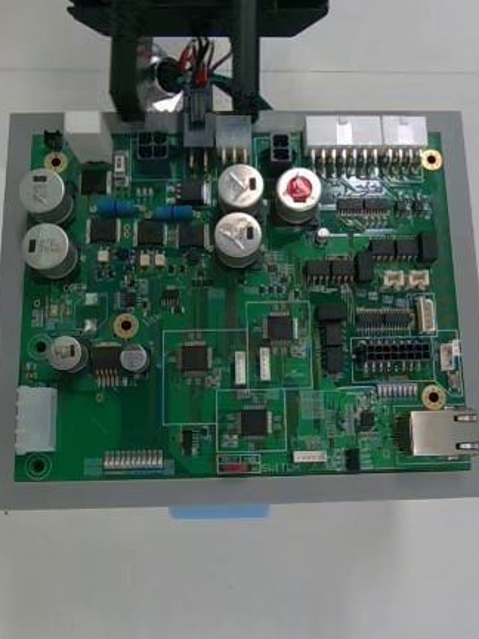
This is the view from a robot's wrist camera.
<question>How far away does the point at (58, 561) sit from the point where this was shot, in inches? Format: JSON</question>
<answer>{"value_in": 13.7}</answer>
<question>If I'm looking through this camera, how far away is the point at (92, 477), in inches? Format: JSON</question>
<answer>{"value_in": 8.3}</answer>
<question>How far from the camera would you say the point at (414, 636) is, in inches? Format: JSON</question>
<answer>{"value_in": 13.2}</answer>
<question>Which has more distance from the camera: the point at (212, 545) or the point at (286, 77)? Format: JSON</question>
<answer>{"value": "point at (286, 77)"}</answer>
